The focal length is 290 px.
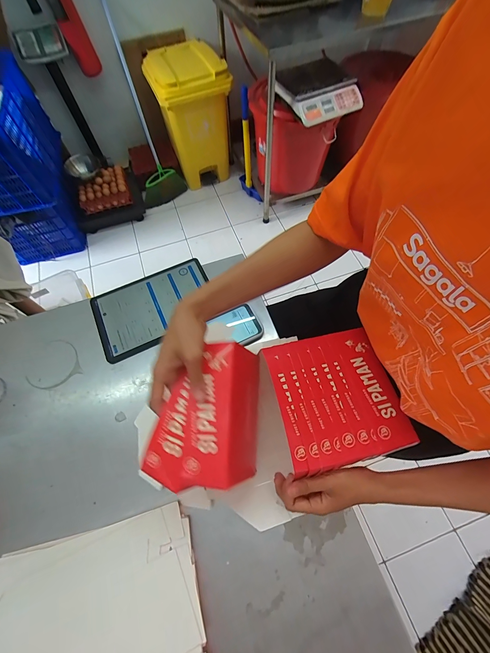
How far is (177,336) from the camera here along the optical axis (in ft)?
1.162

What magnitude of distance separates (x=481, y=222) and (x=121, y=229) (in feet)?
6.106

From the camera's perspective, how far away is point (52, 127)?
148.1 centimetres

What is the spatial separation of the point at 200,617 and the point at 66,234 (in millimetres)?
1746

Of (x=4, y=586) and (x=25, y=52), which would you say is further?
(x=25, y=52)

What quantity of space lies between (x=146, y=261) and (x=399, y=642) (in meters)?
1.742

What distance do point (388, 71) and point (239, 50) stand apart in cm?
82.2

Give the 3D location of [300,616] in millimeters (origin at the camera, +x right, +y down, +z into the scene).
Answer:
(76, 399, 392)

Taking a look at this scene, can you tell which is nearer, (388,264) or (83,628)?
(388,264)

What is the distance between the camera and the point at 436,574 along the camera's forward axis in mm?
1021

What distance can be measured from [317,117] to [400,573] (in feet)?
5.991

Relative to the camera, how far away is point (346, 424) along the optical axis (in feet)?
1.266

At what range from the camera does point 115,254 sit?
66.80 inches

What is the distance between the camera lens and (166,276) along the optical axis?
2.073ft

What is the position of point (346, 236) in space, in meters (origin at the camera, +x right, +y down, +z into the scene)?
(0.130, -0.115, 0.365)

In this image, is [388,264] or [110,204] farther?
[110,204]

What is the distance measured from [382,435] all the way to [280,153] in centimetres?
145.7

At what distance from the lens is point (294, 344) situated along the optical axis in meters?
0.444

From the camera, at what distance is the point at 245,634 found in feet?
1.256

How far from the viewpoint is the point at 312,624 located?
388mm

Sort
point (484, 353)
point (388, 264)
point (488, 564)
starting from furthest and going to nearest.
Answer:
point (488, 564) > point (388, 264) > point (484, 353)

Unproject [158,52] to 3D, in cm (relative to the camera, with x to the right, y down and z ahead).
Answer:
(-39.5, -126.1, 130.9)

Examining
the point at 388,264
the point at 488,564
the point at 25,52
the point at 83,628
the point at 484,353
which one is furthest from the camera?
the point at 25,52
